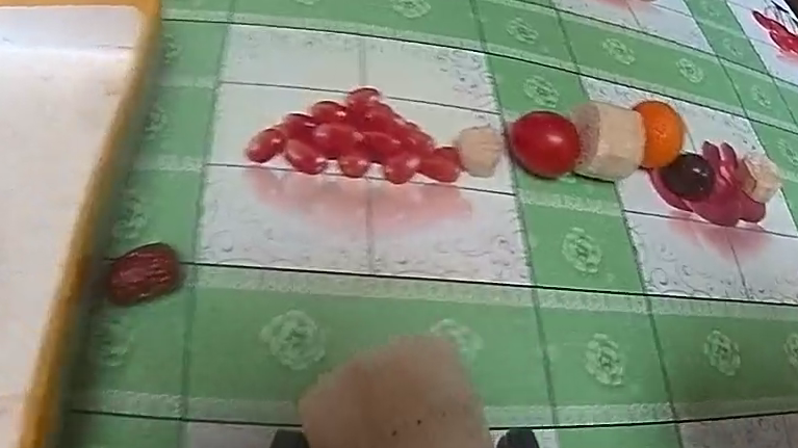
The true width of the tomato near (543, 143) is 0.032 m.
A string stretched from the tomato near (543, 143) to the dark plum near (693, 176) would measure 0.090 m.
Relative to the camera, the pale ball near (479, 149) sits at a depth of 0.273 m.
